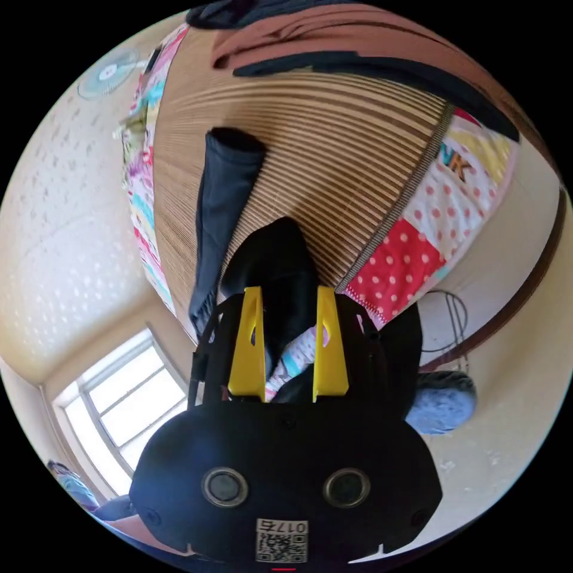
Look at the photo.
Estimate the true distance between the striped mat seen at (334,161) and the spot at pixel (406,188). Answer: Roughly 68 millimetres
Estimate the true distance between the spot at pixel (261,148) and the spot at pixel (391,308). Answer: Roughly 229 millimetres
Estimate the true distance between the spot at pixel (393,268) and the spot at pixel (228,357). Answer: Roughly 147 millimetres
